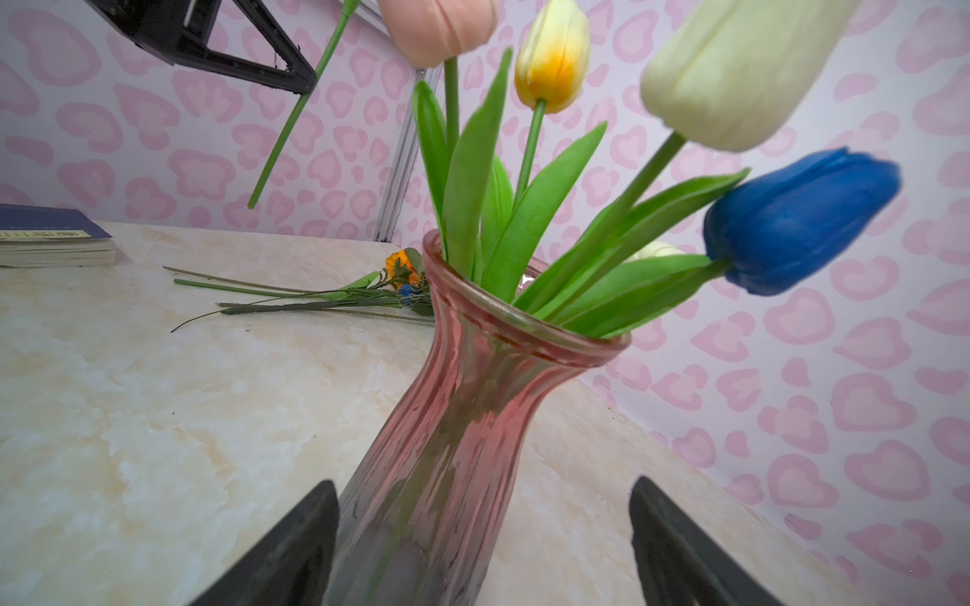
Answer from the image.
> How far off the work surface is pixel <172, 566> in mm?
0 millimetres
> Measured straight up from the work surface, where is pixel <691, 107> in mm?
278 millimetres
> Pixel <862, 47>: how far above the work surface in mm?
538 millimetres
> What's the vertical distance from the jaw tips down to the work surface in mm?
175 millimetres
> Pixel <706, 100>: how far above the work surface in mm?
280 millimetres
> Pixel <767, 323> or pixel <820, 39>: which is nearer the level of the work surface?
pixel <767, 323>
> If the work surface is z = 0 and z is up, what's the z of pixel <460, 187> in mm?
240 millimetres
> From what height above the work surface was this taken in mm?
251 millimetres
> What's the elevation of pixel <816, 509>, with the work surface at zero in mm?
40 millimetres
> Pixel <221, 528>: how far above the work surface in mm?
0 millimetres
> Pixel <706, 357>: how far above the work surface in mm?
135 millimetres
